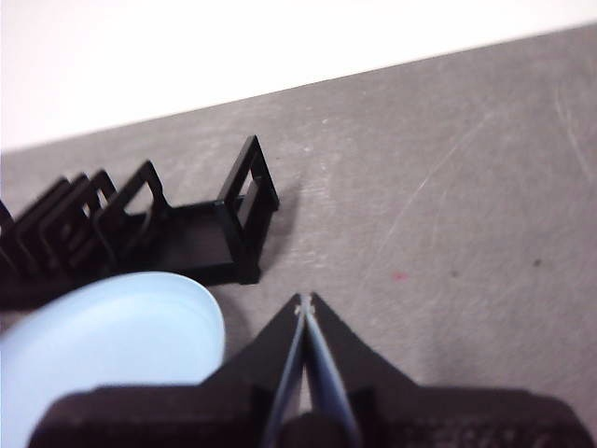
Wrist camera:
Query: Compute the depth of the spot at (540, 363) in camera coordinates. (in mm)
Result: 225 millimeters
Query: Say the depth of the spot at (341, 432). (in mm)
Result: 73 millimeters
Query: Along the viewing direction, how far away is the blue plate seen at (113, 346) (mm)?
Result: 322 millimeters
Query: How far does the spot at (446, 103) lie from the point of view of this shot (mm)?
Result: 532 millimeters
